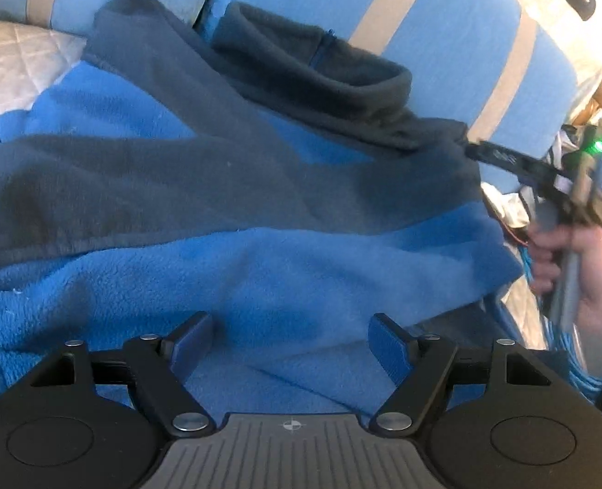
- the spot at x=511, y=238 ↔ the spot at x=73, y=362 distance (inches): 22
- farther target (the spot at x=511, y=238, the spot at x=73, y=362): spot at x=511, y=238
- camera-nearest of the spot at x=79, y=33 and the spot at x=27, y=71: spot at x=27, y=71
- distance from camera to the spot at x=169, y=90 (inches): 8
